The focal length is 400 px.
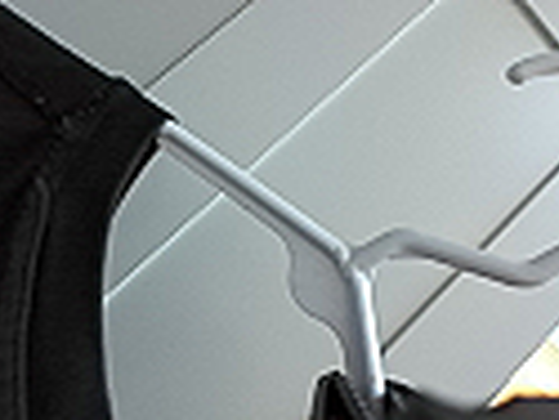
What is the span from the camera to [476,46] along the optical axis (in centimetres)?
35.5

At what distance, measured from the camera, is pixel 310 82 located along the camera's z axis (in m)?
0.33

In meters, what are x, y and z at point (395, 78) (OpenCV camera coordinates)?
(0.098, -0.111, 0.339)

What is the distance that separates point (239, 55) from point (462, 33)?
19.5cm

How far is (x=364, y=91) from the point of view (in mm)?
336

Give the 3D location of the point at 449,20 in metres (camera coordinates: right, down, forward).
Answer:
(0.146, -0.163, 0.347)

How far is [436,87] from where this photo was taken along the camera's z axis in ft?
1.15

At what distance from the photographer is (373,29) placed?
1.108 ft

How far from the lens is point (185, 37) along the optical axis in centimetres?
32.2

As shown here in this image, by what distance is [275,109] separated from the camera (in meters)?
0.33

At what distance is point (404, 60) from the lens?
0.34m

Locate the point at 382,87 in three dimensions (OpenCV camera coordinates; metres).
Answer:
(0.086, -0.103, 0.338)

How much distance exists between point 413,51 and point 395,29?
0.02m

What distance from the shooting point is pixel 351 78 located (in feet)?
1.10
